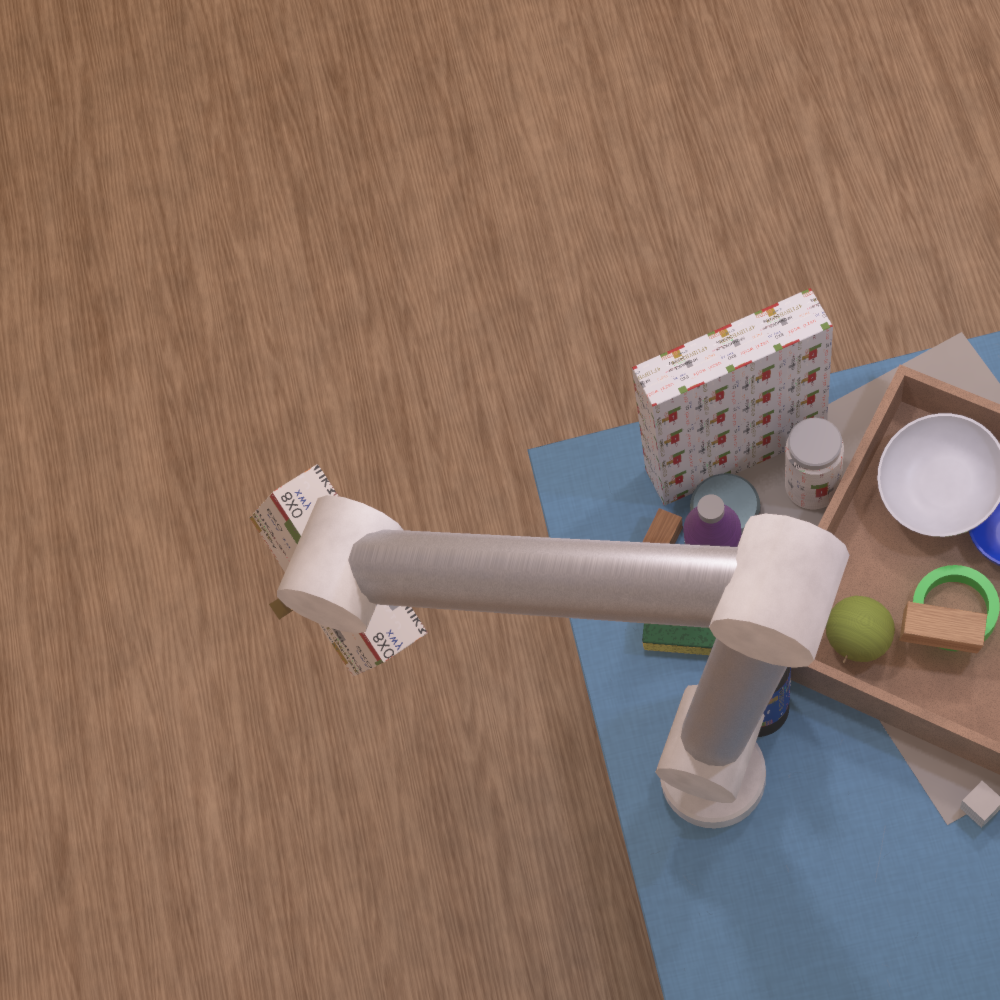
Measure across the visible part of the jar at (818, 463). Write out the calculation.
Physical span ≈ 6.6 cm
Edge pixels: (785, 463), (842, 463)
Span in the image = 842 - 785 = 57 px
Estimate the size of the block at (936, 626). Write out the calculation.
Physical span ≈ 9.4 cm
Edge pixels: (902, 621), (984, 634)
Span in the image = sqrt((984 - 902)^2 + (634 - 621)^2) = 83 px
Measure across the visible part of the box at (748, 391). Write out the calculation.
Physical span ≈ 24.4 cm
Edge pixels: (641, 439), (830, 355)
Span in the image = sqrt((830 - 641)^2 + (439 - 355)^2) = 207 px
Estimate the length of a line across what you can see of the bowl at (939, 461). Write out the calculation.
Physical span ≈ 14.7 cm
Edge pixels: (939, 414), (939, 536)
Span in the image = 536 - 414 = 122 px
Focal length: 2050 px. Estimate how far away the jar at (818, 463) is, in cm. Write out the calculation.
Depth = focal length * physical span / span in the image = 2050 * 6.6 / 57 = 237.4 cm
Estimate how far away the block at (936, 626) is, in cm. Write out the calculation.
Depth = focal length * physical span / span in the image = 2050 * 9.4 / 83 = 232.2 cm
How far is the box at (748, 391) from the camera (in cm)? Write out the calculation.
Depth = focal length * physical span / span in the image = 2050 * 24.4 / 207 = 241.6 cm
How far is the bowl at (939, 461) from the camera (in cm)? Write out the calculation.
Depth = focal length * physical span / span in the image = 2050 * 14.7 / 122 = 247.0 cm
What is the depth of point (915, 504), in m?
2.461
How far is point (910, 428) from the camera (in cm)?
245.6
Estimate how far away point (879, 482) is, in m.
2.444
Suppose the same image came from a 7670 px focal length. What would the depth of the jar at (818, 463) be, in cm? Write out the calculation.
Depth = focal length * physical span / span in the image = 7670 * 6.6 / 57 = 888.1 cm
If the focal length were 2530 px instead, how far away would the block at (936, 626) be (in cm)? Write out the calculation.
Depth = focal length * physical span / span in the image = 2530 * 9.4 / 83 = 286.5 cm
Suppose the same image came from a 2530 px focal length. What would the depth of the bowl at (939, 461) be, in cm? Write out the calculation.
Depth = focal length * physical span / span in the image = 2530 * 14.7 / 122 = 304.8 cm
